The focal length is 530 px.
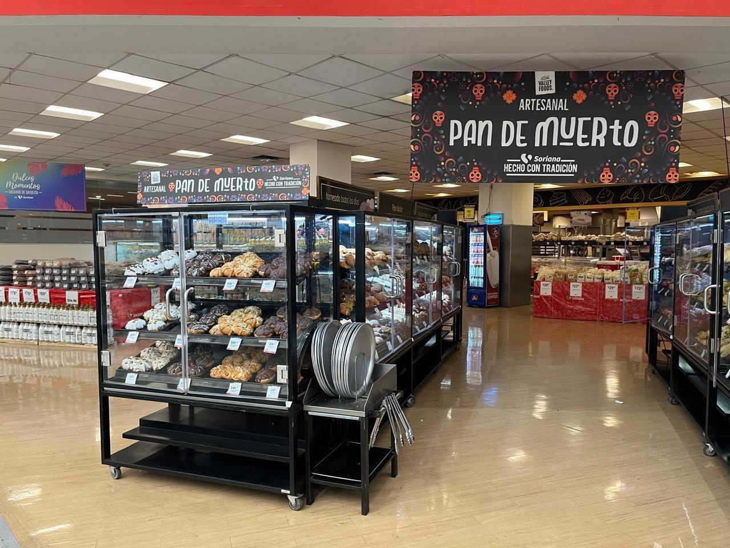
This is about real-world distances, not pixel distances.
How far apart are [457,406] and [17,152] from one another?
356 inches

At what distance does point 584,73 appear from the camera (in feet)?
14.2

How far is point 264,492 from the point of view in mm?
3385

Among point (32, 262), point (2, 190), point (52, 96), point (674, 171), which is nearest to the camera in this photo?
point (674, 171)

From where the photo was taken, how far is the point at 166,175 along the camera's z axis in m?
3.57

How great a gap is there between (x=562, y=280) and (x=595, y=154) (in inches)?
268

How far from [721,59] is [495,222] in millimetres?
8080

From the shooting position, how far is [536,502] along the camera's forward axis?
3.23 m

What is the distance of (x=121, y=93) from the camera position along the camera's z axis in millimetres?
5855

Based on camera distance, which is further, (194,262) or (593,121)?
(593,121)

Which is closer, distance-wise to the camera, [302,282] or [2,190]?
[302,282]

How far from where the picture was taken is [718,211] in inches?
151

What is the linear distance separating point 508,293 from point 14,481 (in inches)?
426

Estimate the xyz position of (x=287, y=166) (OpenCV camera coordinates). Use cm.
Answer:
(-50, -69, 336)

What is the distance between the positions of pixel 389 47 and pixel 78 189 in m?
9.13

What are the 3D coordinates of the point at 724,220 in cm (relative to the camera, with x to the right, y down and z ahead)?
(260, -39, 380)

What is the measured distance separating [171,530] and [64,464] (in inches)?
54.7

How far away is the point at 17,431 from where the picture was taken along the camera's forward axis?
446cm

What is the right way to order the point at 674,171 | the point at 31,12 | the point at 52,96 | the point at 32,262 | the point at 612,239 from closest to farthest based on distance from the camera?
the point at 31,12 → the point at 674,171 → the point at 52,96 → the point at 32,262 → the point at 612,239

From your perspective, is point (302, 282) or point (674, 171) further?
point (674, 171)

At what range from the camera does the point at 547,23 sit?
11.0 ft

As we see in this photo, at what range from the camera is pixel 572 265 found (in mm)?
11344

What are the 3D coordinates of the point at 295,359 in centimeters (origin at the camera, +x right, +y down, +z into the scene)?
(-42, 52, 321)
